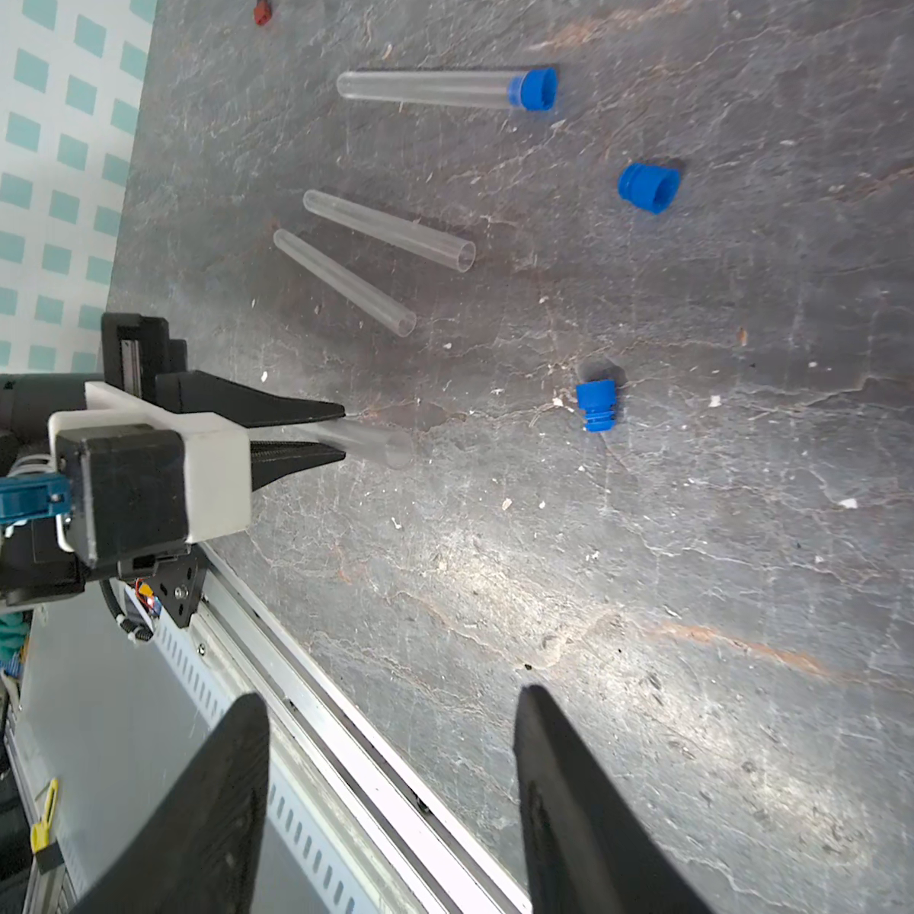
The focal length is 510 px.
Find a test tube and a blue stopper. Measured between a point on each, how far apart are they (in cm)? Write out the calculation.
Test tube: pixel (444, 249), depth: about 28.1 cm
Blue stopper: pixel (647, 182), depth: about 20.9 cm
Difference across the image: about 7.5 cm
Depth difference = 28.1 - 20.9 = 7.2 cm
Total distance = sqrt(difference across the image^2 + depth difference^2) = sqrt(7.5^2 + 7.2^2) = 10.4 cm
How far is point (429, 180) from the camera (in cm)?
29.9
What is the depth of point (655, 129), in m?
0.221
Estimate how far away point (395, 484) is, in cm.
31.1
